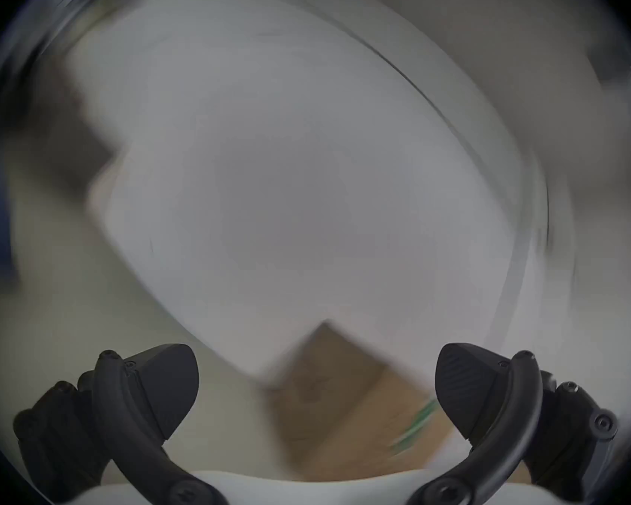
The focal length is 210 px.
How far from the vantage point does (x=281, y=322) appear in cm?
104.3

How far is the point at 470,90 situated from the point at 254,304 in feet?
7.435

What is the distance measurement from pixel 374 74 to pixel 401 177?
3.339ft

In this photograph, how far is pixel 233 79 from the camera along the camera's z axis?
1.058m

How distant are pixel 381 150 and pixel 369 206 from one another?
1.359 ft

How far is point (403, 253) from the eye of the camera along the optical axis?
1.200m

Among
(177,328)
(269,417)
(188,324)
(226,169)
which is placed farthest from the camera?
(226,169)

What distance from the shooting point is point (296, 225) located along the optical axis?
1094mm

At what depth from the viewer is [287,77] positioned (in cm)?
114.5

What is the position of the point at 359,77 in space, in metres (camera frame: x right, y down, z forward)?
(0.354, -1.384, 1.289)

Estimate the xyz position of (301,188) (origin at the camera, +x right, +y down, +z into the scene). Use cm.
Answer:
(-7.6, -34.8, 111.3)

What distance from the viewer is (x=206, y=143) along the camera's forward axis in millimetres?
1008

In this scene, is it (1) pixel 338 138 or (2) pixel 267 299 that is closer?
(2) pixel 267 299

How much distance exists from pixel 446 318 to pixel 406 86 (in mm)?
1926

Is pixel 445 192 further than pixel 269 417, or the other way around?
pixel 445 192

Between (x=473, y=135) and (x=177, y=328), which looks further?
(x=473, y=135)

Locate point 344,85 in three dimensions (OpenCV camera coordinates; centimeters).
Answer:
(21.8, -123.1, 124.5)

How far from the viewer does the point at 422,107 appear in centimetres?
139.3

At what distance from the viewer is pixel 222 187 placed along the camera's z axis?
102.2 centimetres

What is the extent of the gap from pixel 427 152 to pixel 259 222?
129.7 centimetres

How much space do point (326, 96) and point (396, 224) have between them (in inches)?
38.74

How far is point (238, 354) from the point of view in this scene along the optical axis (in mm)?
970

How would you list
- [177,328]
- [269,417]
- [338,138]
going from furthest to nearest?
[338,138], [177,328], [269,417]
